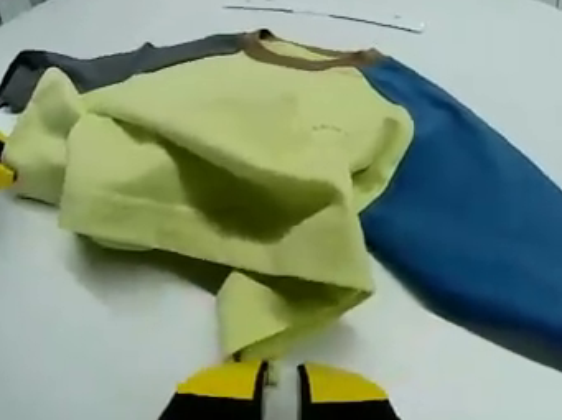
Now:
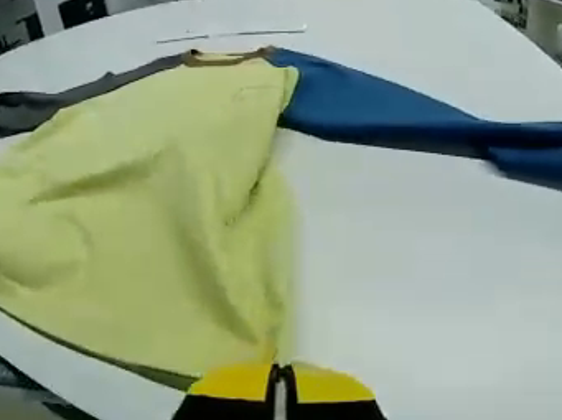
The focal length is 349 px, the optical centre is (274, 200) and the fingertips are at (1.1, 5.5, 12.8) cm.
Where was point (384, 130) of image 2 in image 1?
[520, 314]
